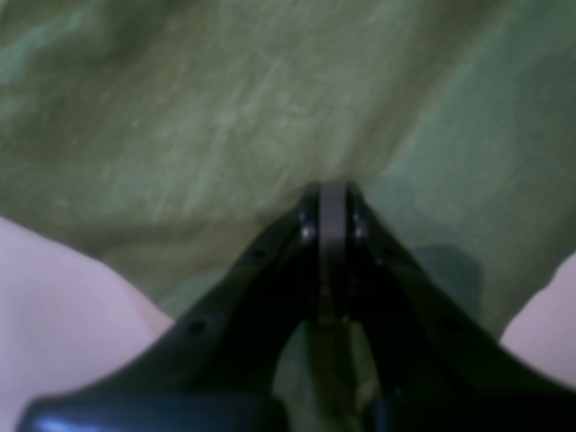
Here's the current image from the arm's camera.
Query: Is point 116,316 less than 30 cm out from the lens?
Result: yep
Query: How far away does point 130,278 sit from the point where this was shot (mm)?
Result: 140 mm
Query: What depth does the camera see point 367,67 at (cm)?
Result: 12.1 cm
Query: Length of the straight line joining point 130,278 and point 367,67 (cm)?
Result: 12.5 cm
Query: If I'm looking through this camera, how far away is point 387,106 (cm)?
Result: 12.3 cm
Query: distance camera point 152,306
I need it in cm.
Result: 13.9 cm
